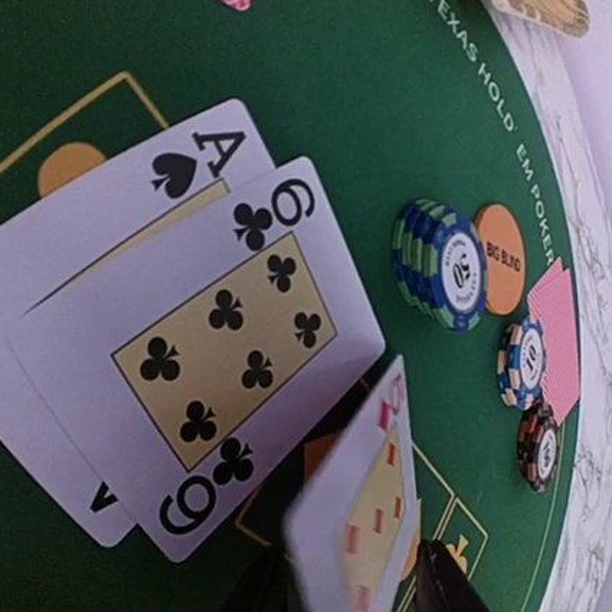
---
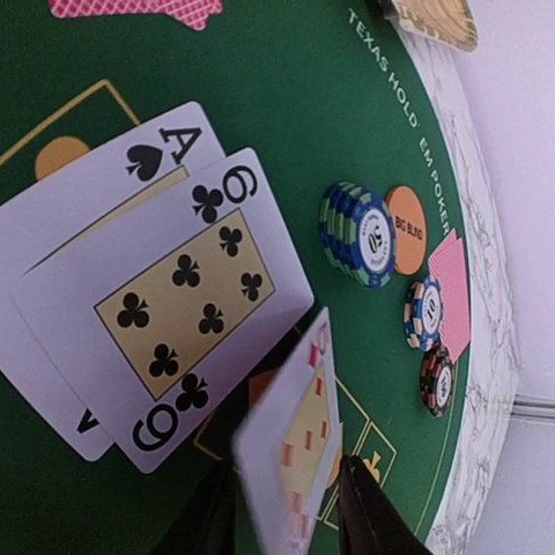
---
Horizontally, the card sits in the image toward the left.
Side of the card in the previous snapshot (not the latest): left.
